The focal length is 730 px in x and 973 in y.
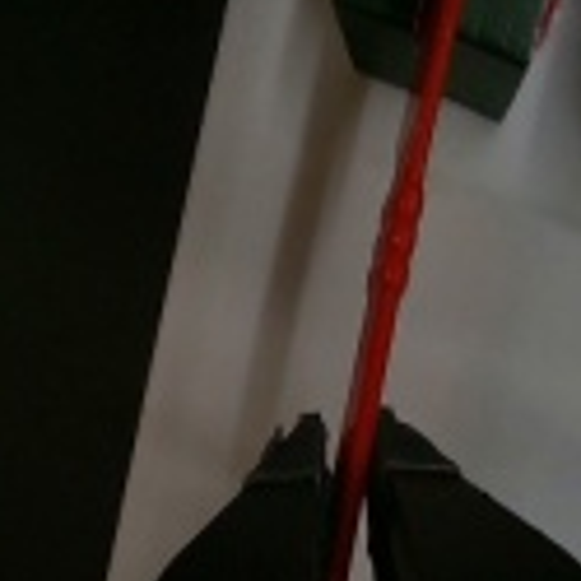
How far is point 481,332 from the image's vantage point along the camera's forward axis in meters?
0.191

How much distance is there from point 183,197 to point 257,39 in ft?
0.125

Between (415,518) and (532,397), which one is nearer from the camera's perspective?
(415,518)

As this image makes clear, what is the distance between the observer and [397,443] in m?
0.119

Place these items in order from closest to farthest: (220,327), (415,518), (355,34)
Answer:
(415,518)
(355,34)
(220,327)

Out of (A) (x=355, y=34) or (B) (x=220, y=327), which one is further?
(B) (x=220, y=327)

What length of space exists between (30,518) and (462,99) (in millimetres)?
149

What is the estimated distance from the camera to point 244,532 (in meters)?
0.096

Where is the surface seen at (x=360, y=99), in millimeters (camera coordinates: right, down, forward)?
(19, -38, 199)

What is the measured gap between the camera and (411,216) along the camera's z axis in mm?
119

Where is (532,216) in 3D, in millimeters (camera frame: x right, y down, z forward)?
(63, -14, 190)

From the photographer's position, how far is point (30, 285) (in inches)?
8.37

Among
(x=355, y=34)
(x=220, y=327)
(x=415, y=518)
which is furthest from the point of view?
(x=220, y=327)

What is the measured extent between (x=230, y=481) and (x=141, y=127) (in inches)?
3.10

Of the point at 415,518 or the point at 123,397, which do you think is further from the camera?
the point at 123,397

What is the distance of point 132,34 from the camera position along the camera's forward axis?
8.33 inches

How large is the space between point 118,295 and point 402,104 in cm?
8.8

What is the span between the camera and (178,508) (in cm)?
20.1

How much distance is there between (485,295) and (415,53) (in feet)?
0.168

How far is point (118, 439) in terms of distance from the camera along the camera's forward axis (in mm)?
206

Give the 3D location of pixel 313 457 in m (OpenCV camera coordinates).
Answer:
(0.004, 0.020, 0.116)

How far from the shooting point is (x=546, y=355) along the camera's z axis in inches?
7.39

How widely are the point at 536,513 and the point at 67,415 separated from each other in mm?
132
